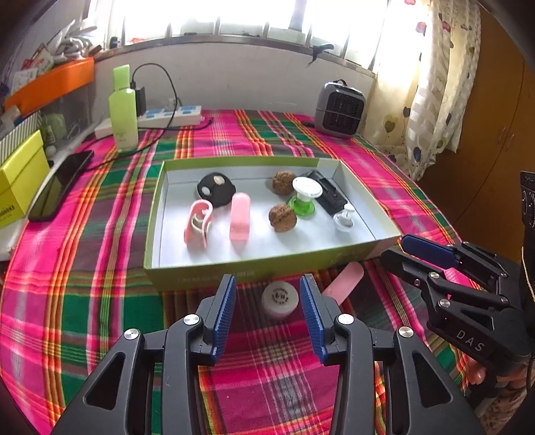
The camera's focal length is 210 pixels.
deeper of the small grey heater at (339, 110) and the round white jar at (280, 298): small grey heater
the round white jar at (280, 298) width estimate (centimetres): 3.0
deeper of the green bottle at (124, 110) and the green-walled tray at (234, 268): green bottle
